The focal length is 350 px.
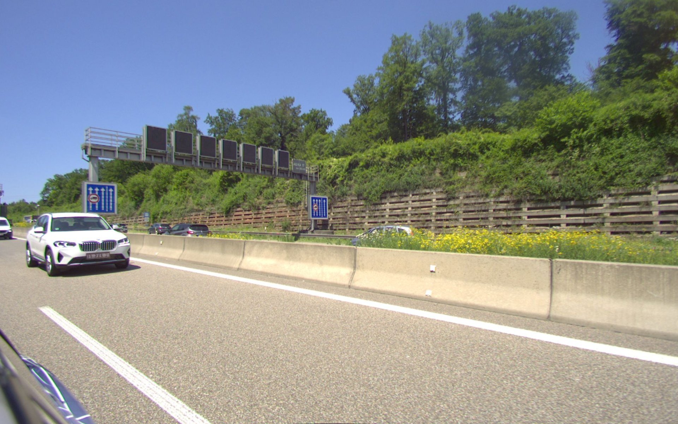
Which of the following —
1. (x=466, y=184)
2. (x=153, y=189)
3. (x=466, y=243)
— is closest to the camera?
(x=466, y=243)

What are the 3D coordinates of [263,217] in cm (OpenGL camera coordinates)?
(-928, -86, -4640)

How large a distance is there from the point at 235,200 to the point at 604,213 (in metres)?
42.3

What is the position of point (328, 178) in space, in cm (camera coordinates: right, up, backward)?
(-58, 351, -3891)

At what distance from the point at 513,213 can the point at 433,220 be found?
6418 millimetres

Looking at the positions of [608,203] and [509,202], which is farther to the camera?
[509,202]

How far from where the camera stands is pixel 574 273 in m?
4.82

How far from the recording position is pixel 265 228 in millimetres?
39289

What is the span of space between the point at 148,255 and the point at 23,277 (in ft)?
14.9

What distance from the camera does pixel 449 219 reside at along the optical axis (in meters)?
29.8

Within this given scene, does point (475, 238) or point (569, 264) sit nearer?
point (569, 264)

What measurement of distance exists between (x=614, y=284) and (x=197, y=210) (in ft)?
196

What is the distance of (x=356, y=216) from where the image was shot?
119 ft

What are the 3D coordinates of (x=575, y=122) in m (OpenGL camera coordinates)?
(16.95, 6.03, -24.73)

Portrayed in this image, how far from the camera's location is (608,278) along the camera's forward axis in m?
4.50

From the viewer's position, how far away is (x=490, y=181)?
28263 mm

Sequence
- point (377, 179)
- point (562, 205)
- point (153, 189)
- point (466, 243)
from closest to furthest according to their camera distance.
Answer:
point (466, 243) < point (562, 205) < point (377, 179) < point (153, 189)

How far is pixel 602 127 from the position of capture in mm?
23949

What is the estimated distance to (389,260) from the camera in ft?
22.0

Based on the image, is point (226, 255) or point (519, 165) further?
point (519, 165)

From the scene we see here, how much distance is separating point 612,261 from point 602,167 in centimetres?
2384

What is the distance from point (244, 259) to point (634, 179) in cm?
2492

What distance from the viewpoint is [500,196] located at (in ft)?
89.5
